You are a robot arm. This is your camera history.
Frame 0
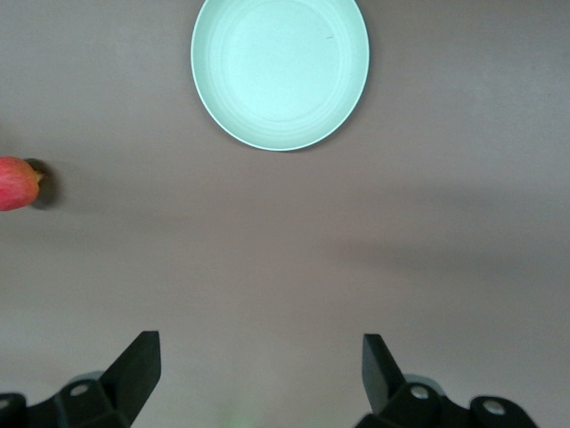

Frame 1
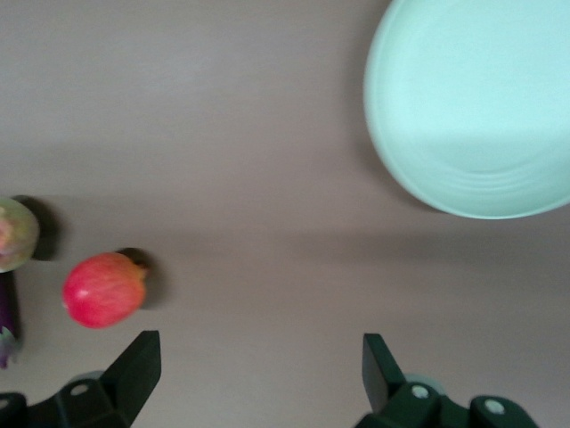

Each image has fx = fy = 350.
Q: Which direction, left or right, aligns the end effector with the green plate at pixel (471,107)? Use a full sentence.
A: Horizontally, the green plate at pixel (471,107) is offset from the gripper to the right.
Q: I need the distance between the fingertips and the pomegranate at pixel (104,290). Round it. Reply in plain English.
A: Distance from the fingertips to the pomegranate at pixel (104,290): 24 cm.
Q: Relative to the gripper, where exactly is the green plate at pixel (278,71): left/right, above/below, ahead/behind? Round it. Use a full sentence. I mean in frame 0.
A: To land the fingertips on the green plate at pixel (278,71), translate the gripper 0 cm right, 22 cm up and 32 cm forward.
